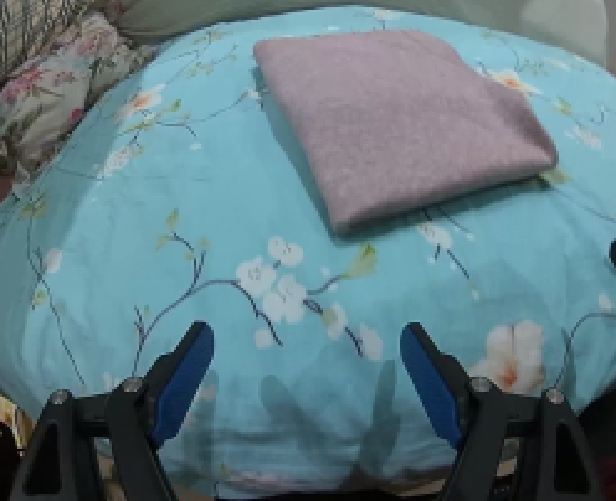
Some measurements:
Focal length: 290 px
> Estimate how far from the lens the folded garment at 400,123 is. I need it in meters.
About 0.207 m
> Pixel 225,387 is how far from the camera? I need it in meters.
About 0.145 m
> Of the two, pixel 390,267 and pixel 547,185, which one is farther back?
Pixel 547,185
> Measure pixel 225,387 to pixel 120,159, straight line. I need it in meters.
About 0.302 m
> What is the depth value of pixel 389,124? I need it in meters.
About 0.206 m
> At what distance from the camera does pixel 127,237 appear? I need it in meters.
About 0.216 m
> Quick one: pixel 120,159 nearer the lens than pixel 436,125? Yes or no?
No
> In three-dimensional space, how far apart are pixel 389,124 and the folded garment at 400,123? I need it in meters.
About 0.010 m
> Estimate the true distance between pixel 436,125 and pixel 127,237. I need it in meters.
About 0.280 m
